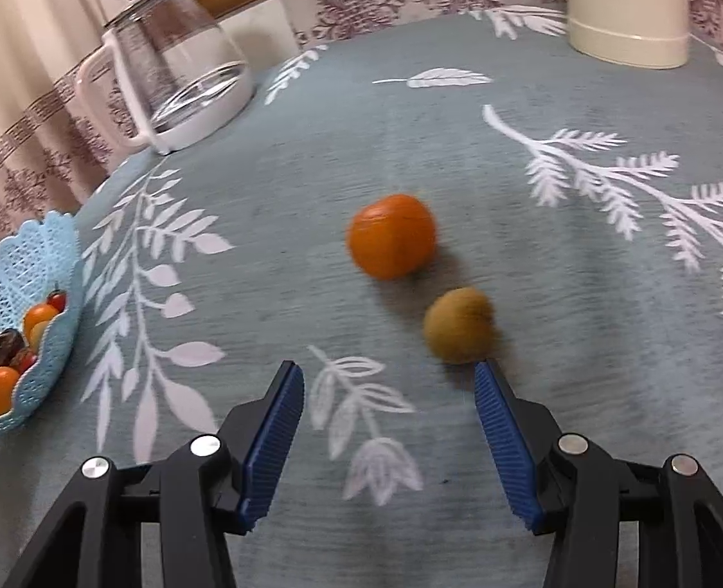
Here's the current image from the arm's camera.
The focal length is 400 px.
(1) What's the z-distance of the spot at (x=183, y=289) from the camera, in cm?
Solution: 23.2 centimeters
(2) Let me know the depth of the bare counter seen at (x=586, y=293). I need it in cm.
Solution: 14.1 centimeters
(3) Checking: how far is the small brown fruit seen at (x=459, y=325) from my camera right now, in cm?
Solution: 13.3 centimeters
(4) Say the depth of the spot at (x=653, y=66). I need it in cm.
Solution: 22.3 centimeters
